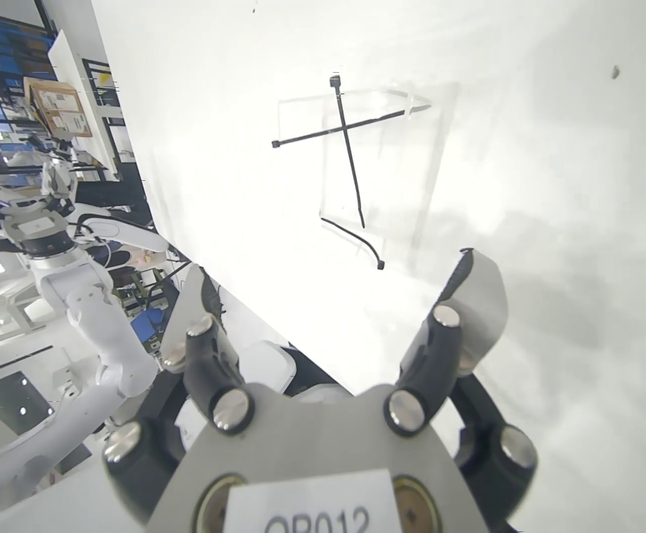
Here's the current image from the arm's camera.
What's the depth of the spot at pixel column 211, row 406 in this frame in centimetres? 6.1
Compute the norm of the vector from the spot at pixel column 293, row 201 to the spot at pixel column 509, row 203. (in centimetres) 17.3
Compare the depth of the spot at pixel column 509, row 203 and the spot at pixel column 163, row 226. Which is farther? spot at pixel column 163, row 226
For the spot at pixel column 66, row 99 and the spot at pixel column 293, row 201, which is farther from the camera? spot at pixel column 66, row 99
Which is the closer of the two, the spot at pixel column 164, row 378 or the spot at pixel column 371, row 112? spot at pixel column 164, row 378
In three-dimensional space, how far apart are the spot at pixel column 211, row 406 and the spot at pixel column 163, row 226 in centimetres? 67.5
